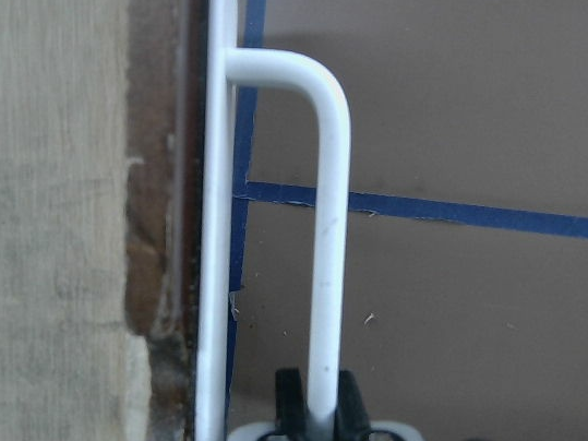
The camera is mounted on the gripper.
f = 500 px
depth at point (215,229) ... 14.5cm.
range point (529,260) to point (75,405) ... 21.1cm.
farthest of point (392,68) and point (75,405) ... Point (392,68).
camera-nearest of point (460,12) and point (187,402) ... Point (187,402).
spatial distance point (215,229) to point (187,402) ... 5.8cm.
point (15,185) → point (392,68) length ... 17.6cm.
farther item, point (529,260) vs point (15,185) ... Point (529,260).
